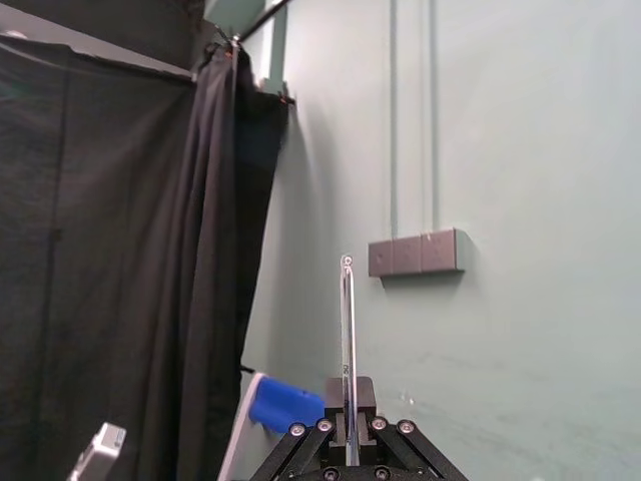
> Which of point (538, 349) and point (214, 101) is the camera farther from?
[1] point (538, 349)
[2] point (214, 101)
[2] point (214, 101)
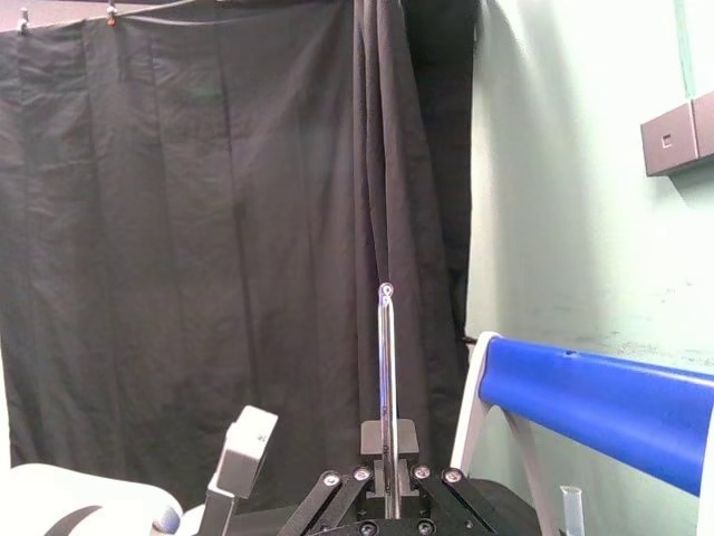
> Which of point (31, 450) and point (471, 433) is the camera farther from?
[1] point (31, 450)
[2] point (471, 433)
[1] point (31, 450)
